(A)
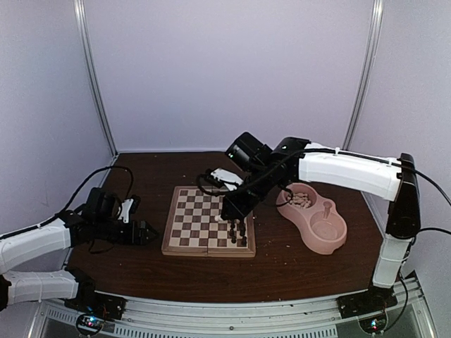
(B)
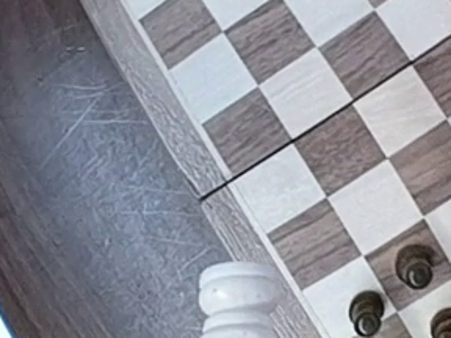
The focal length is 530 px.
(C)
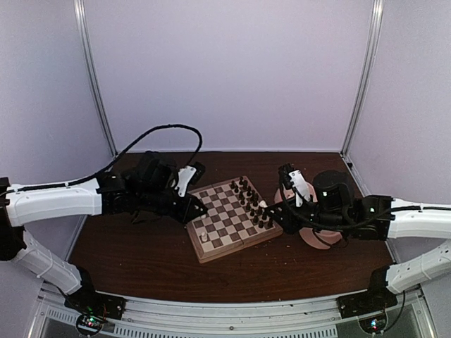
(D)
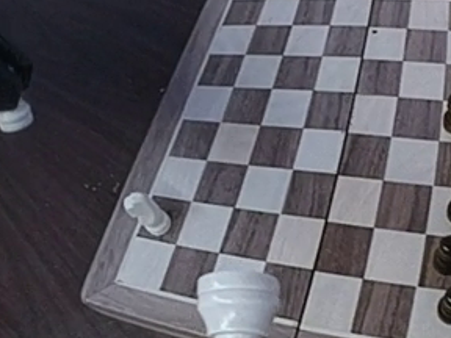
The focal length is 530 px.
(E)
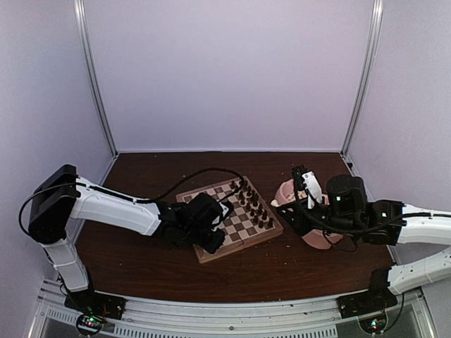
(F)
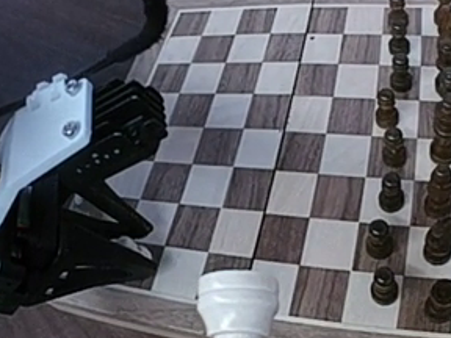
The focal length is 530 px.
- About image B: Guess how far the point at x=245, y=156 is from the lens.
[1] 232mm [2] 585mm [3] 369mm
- 1
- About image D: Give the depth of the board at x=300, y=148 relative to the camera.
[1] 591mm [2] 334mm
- 2
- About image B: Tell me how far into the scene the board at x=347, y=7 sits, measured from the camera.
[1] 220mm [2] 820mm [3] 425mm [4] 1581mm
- 1
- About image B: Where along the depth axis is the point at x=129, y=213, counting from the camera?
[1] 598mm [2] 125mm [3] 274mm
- 3
